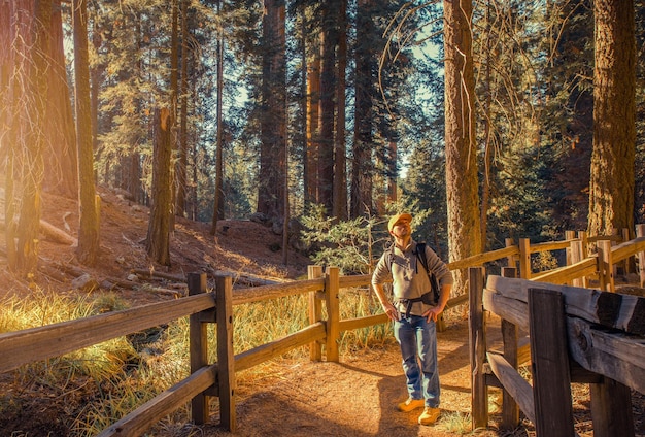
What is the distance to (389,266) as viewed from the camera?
4.82 meters

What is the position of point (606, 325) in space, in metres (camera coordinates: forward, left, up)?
(1.77, -1.05, -0.40)

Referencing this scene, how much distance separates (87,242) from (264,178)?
13464mm

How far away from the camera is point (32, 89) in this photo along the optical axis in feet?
27.3

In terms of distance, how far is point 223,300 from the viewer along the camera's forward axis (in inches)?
164

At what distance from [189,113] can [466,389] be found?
1964 centimetres

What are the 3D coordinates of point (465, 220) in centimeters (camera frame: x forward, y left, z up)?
(858, -257, -3)

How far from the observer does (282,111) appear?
22875 millimetres

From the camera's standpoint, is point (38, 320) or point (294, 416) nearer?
point (294, 416)

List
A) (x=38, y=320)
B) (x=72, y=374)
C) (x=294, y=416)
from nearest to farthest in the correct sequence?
(x=294, y=416) → (x=72, y=374) → (x=38, y=320)

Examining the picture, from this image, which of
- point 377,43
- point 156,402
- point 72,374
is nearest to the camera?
point 156,402

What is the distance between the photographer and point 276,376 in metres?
5.75

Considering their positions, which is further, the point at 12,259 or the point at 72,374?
the point at 12,259

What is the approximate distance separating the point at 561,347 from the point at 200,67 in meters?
24.9

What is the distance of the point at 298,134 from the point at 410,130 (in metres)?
5.31

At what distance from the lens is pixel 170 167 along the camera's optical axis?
1553 centimetres

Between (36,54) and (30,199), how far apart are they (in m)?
2.73

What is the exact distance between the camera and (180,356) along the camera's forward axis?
5.94 meters

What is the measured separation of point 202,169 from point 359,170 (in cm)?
1112

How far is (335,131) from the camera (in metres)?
20.8

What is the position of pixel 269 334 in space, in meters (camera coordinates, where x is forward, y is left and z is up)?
(6.71, 0.75, -1.63)

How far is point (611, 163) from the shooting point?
10297 millimetres

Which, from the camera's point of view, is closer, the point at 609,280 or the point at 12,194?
the point at 609,280
